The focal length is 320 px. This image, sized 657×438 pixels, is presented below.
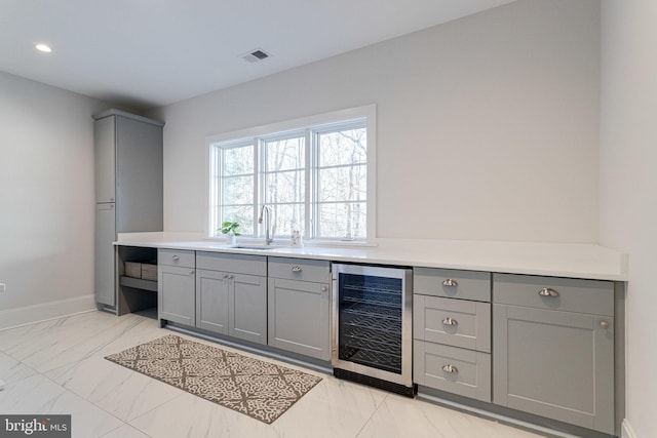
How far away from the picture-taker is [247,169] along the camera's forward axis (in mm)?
3730

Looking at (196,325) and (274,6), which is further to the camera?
(196,325)

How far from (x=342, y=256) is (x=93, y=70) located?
128 inches

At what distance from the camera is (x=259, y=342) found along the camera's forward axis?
8.65ft

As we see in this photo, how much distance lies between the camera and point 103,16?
2430mm

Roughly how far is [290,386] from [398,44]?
2775mm

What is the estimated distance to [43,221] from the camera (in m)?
3.56

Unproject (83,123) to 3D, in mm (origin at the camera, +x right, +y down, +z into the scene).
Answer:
(-2980, -1162, 3895)

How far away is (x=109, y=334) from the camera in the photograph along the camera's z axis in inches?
123

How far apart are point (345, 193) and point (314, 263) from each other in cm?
94

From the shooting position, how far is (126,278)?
3689 mm

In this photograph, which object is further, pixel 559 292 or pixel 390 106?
pixel 390 106

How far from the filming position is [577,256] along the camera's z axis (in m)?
2.03

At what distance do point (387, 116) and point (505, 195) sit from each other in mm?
1131

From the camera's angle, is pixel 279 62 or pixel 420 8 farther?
pixel 279 62

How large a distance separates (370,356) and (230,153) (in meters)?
2.86

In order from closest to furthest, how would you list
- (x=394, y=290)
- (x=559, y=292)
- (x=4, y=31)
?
1. (x=559, y=292)
2. (x=394, y=290)
3. (x=4, y=31)

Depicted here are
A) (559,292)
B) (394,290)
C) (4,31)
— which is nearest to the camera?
(559,292)

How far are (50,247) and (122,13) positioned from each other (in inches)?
108

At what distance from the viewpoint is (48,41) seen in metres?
2.76

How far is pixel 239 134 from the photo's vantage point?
11.8 ft

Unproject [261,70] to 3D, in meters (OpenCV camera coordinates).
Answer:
(-0.69, -1.53, 3.30)

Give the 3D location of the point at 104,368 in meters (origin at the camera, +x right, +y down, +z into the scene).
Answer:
(-1.68, 1.12, 2.39)
